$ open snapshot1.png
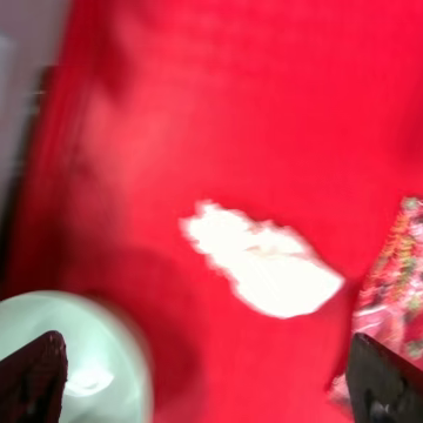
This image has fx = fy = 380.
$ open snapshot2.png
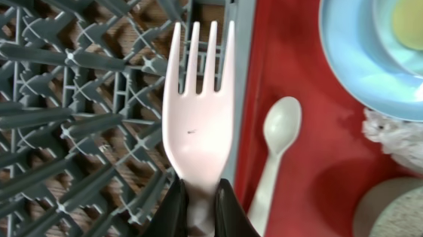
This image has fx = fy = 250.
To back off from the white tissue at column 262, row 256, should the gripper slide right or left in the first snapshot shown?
left
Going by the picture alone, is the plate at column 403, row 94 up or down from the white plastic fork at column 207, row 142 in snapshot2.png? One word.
up
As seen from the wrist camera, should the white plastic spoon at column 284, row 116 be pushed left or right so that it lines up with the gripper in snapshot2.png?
left
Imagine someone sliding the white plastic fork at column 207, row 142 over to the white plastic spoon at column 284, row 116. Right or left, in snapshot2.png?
right
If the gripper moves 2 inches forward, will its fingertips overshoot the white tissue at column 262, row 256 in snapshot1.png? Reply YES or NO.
NO
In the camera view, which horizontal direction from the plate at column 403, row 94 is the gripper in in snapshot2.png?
left
